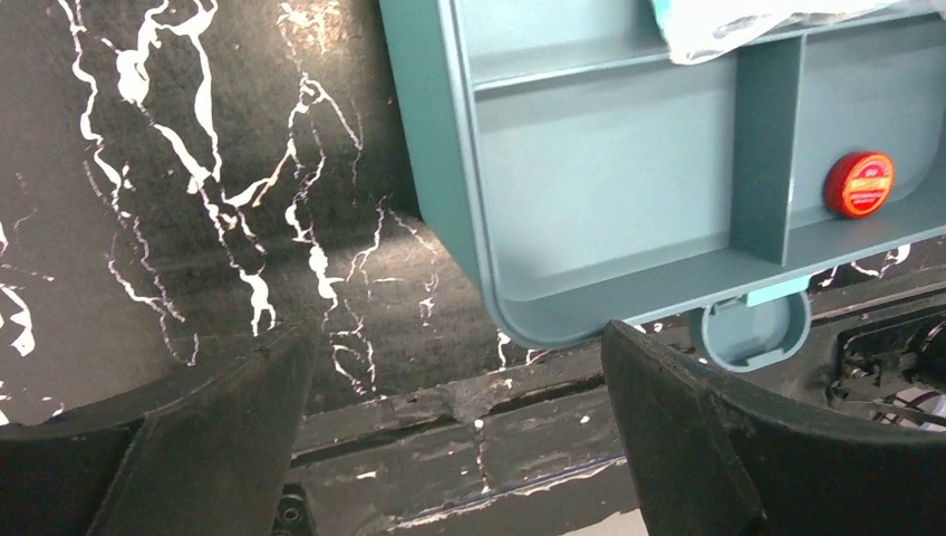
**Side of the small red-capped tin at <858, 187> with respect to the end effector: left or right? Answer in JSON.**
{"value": "right"}

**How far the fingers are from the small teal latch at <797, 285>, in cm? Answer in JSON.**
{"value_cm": 13.0}

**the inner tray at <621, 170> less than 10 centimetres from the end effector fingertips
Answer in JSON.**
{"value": true}

